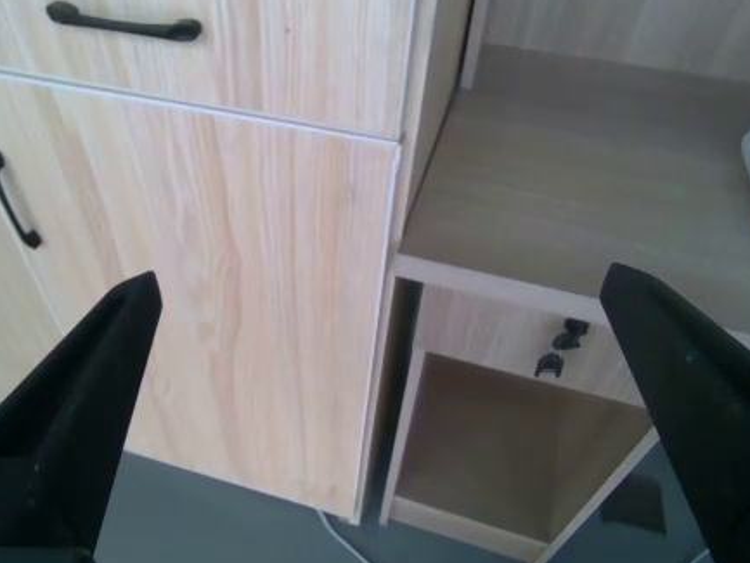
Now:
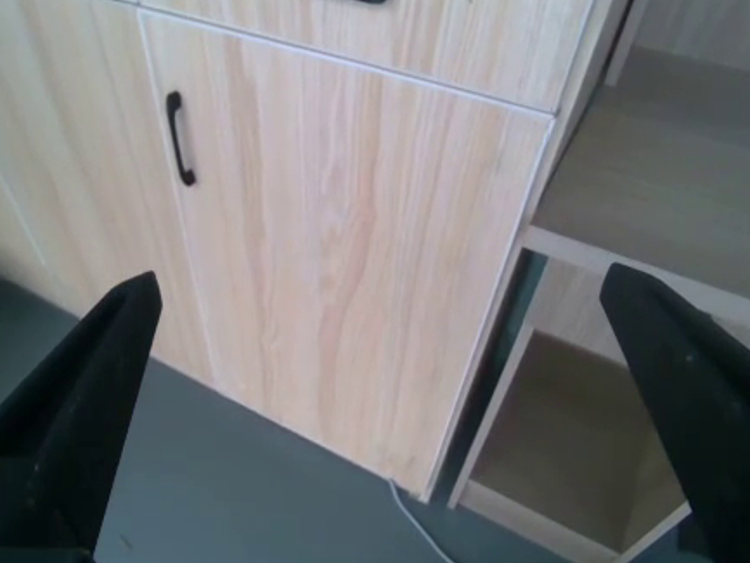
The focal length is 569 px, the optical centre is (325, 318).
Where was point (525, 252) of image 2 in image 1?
[400, 280]
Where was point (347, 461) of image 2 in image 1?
[272, 496]
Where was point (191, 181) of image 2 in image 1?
[36, 242]
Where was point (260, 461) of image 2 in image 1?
[180, 513]
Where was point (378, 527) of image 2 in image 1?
[312, 560]
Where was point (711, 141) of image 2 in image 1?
[568, 136]
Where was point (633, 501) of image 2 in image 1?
[554, 488]
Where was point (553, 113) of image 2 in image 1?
[397, 140]
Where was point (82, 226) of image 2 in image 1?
out of view
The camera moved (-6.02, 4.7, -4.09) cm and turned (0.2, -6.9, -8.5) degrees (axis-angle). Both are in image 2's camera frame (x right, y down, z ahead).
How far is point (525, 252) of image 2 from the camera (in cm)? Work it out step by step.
Match in image 1: (400, 280)
Lens distortion: small
With the camera's turn undone = (400, 280) rotated by (-0.2, 6.9, 8.5) degrees = (476, 298)
Shift in x = 476 - 525 = -49 px
Pixels from centre = 476 - 325 = 151 px
Depth = (focal length * move right - pixels from centre * move ahead) / shift = (569 * (-6.02) - 151 * (-4.09)) / (-49) = (-3425.38 - (-617.59)) / (-49) = -2807.79 / (-49) = 57.3 cm
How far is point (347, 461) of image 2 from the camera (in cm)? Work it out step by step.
Match in image 1: (272, 496)
Lens distortion: small
With the camera's turn undone = (272, 496) rotated by (-0.2, 6.9, 8.5) degrees = (315, 492)
Shift in x = 315 - 347 = -32 px
Pixels from centre = 315 - 325 = -10 px
Depth = (focal length * move right - pixels from centre * move ahead) / shift = (569 * (-6.02) - (-10) * (-4.09)) / (-32) = (-3425.38 - 40.9) / (-32) = -3466.28 / (-32) = 108.3 cm
